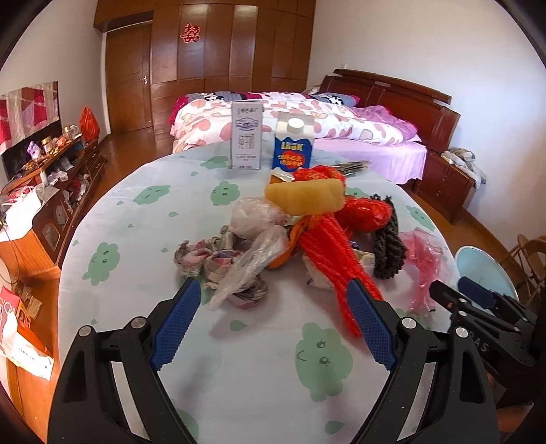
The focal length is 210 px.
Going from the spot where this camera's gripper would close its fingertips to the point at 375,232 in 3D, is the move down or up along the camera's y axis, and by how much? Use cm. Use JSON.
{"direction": "up", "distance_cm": 2.6}

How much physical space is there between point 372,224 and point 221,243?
0.523 feet

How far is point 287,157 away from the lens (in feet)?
1.238

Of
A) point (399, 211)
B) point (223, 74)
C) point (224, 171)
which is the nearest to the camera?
point (399, 211)

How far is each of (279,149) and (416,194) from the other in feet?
6.257

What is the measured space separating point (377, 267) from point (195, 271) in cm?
18.2

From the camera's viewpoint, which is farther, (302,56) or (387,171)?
(302,56)

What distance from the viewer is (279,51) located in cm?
261.4

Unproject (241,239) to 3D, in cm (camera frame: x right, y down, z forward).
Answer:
(-3.1, 1.5, 20.8)

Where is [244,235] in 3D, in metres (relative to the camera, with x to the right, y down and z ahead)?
(-0.026, 0.010, 0.187)

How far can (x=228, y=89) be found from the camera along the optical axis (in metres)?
2.765

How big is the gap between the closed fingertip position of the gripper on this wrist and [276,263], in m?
0.068

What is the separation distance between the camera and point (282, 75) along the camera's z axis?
295.5 cm

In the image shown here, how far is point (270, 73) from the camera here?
9.361ft

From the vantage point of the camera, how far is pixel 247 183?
1.127ft

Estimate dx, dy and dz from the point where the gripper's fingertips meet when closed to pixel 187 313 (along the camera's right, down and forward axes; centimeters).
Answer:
(-4.2, 0.9, -3.9)

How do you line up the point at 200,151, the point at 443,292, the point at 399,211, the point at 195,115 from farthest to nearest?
the point at 195,115
the point at 200,151
the point at 399,211
the point at 443,292

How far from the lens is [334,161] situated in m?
0.434

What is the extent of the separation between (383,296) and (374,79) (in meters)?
2.759

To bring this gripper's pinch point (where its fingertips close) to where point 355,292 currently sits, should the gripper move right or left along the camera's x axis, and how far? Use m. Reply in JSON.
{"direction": "right", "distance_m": 0.044}

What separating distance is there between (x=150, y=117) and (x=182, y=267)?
3.703 metres

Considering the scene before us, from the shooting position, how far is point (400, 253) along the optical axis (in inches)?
7.28

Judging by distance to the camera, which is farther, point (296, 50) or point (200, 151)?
point (296, 50)

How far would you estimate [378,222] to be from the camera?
0.208 m

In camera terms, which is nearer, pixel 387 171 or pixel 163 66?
pixel 387 171

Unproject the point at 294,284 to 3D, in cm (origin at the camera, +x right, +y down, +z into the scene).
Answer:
(2.0, 5.8, 19.7)

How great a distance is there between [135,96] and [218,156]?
11.608 ft
